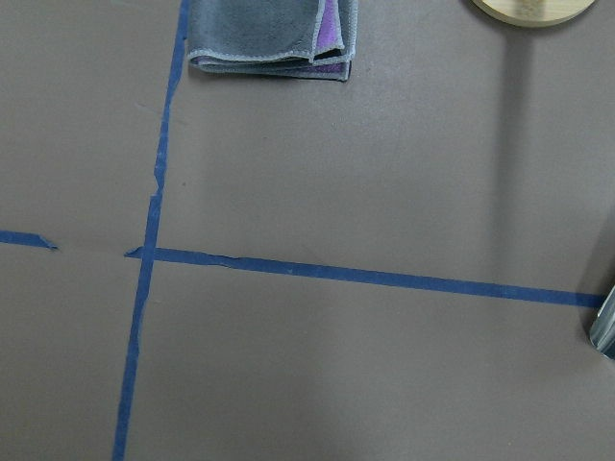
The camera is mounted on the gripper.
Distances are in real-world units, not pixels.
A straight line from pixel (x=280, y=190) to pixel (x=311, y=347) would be 12.4 centimetres long.
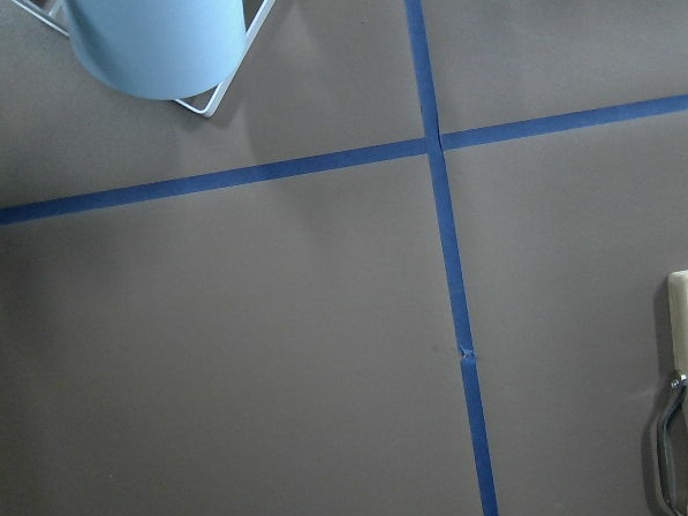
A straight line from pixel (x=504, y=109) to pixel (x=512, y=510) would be 25.8 centimetres long.
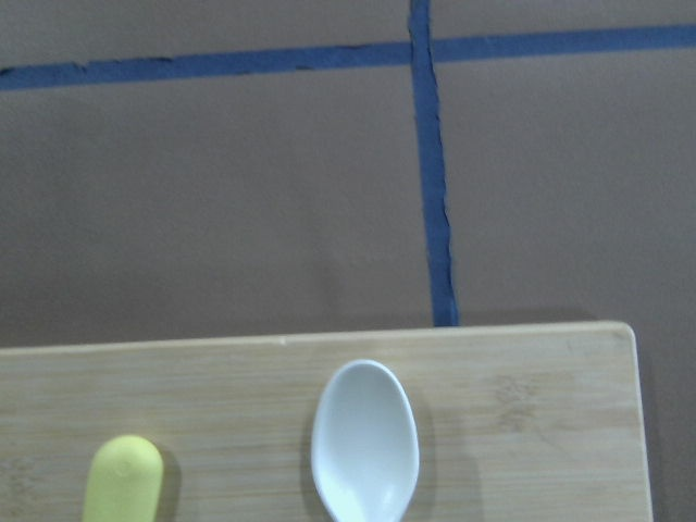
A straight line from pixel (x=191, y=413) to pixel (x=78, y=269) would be 7.2 centimetres long.
